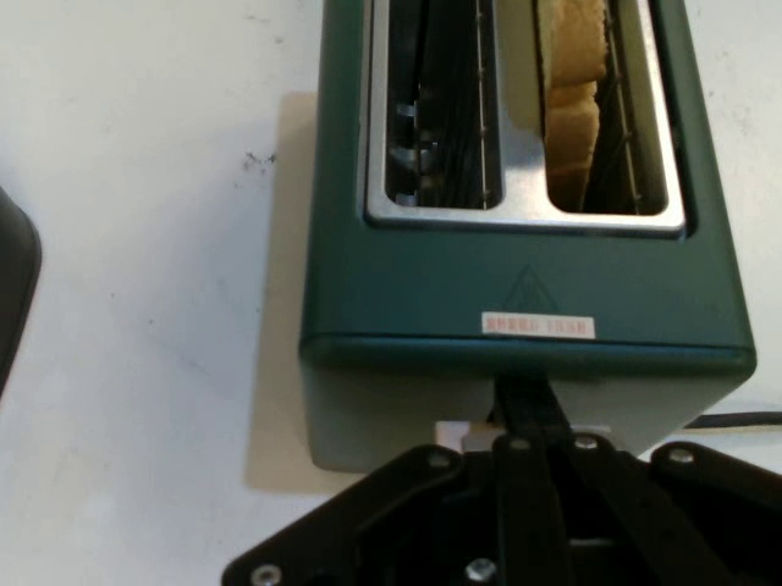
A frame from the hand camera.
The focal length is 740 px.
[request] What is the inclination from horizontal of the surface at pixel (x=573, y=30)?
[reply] 68°
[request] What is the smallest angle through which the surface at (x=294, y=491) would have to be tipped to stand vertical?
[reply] 90°
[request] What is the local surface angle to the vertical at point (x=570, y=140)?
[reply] 13°
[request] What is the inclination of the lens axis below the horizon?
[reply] 65°
